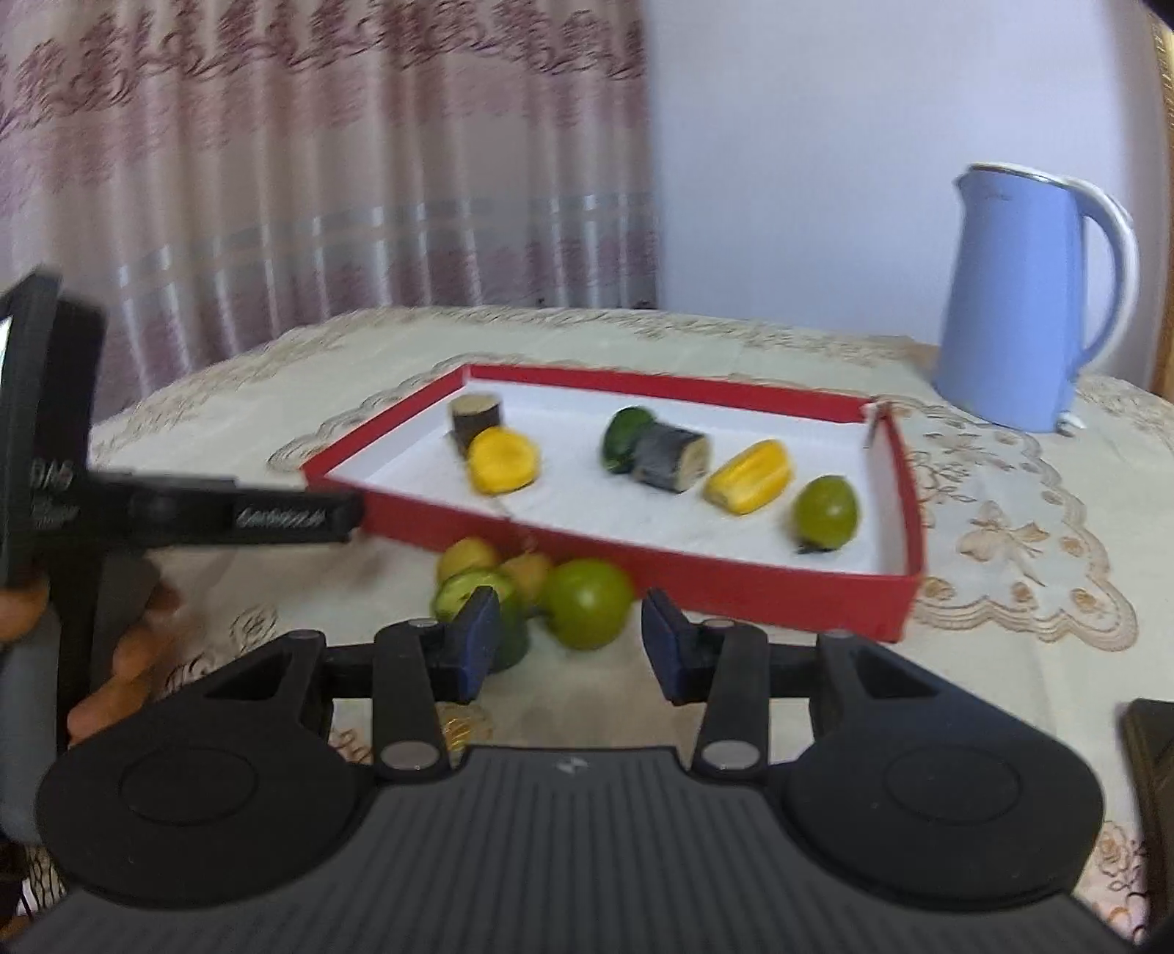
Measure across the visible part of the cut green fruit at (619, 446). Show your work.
True size ≈ 4.4 cm
Opposite edges: (608, 470), (639, 406)
Apparent size = √((639 − 608)² + (470 − 406)²) = 71 px
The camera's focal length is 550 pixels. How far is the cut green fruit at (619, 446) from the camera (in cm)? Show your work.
Depth = focal length × true size / apparent size = 550 × 4.4 / 71 = 34.1 cm
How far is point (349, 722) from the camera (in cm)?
16.4
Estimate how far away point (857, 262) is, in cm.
106.3
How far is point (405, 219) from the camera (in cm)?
104.1
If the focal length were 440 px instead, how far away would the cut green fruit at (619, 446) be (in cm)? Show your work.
Depth = focal length × true size / apparent size = 440 × 4.4 / 71 = 27.3 cm
